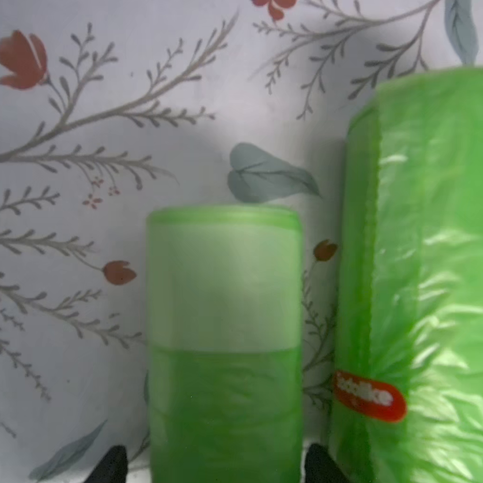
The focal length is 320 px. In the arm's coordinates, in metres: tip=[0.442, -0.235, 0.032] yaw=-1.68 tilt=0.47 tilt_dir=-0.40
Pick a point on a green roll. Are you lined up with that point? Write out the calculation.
Green roll: pixel (441, 151)
Spot straight below the gripper: (208, 441)
Offset right in the picture ≈ 0.049 m
Offset up in the picture ≈ 0.078 m
Picture right, in the arm's axes = (cos(yaw), sin(yaw)) = (cos(-1.68), sin(-1.68)) = (-0.109, -0.994)
Picture up, in the arm's axes = (-sin(yaw), cos(yaw)) = (0.994, -0.109)
Move = offset right × picture right + offset up × picture up = 0.049 × (-0.109, -0.994) + 0.078 × (0.994, -0.109) = (0.072, -0.057) m
New position = tip + move = (0.442, -0.235) + (0.072, -0.057) = (0.514, -0.292) m
Distance to move = √(0.072² + (-0.057)²) = 0.092 m
Lined up (within 0.02 m)? 0.092 ≥ 0.02, so no
